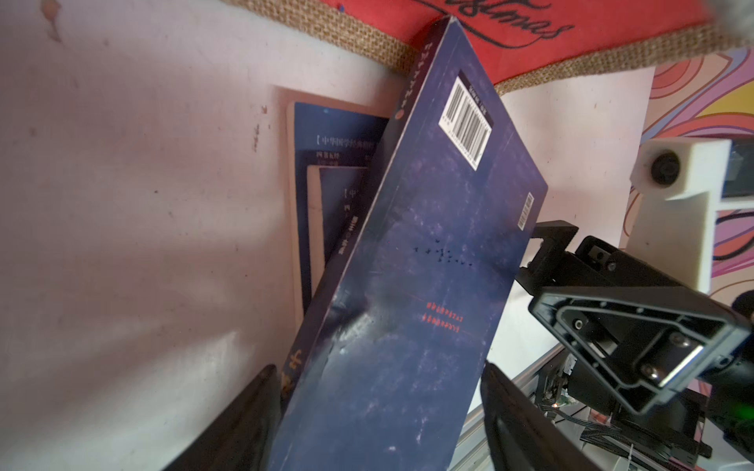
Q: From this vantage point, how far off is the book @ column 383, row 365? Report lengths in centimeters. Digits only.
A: 12.2
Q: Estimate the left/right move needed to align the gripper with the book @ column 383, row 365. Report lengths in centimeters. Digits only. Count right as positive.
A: 0.2
